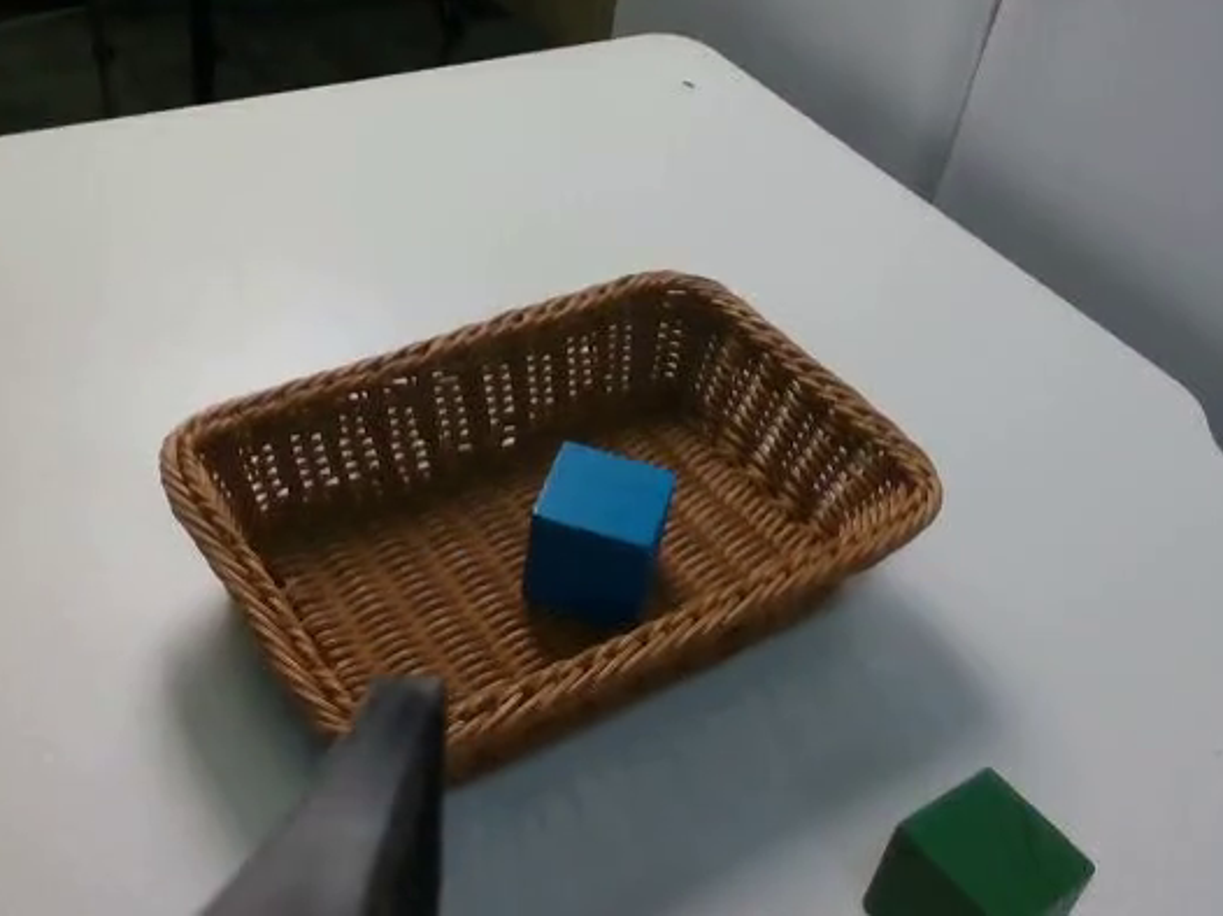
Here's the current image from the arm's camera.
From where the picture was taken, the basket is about 61.7 centimetres away.
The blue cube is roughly 5.1 centimetres across.
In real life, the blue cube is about 7.1 centimetres long.
